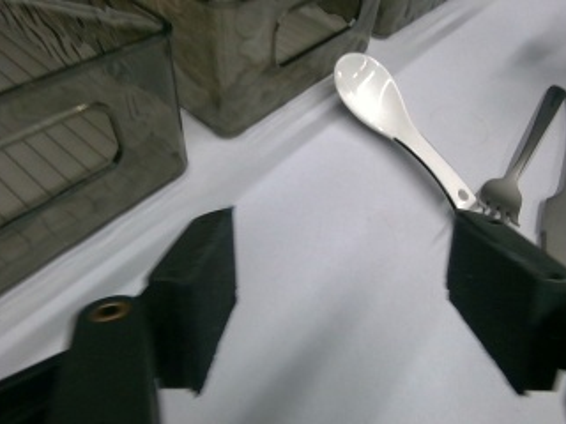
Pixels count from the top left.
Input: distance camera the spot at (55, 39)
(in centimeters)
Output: About 23cm.
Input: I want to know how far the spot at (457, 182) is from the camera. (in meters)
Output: About 0.20m.
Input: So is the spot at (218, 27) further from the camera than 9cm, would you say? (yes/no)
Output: Yes.
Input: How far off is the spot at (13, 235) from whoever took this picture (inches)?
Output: About 6in.
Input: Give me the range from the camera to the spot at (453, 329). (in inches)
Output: About 7in.
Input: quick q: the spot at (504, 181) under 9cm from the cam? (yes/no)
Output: No.
